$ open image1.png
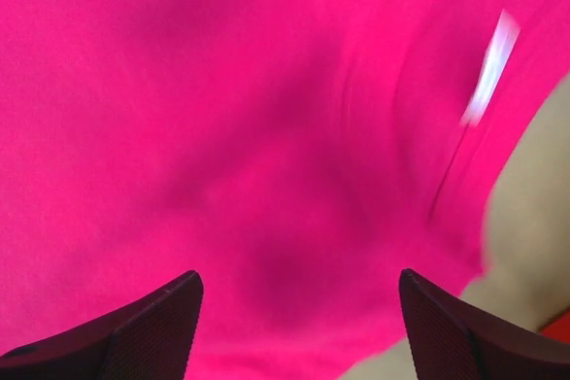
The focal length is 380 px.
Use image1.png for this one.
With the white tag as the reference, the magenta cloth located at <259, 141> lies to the left in the picture.
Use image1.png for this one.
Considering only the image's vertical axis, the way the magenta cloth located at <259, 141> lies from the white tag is down.
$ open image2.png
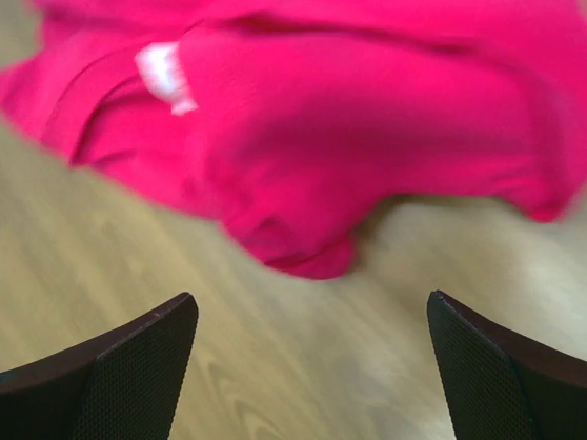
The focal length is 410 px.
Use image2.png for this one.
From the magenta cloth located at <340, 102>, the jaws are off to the left as seen in the photo.
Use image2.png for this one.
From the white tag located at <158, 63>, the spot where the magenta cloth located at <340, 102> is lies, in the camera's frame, 92 mm to the right, 41 mm down and 58 mm back.
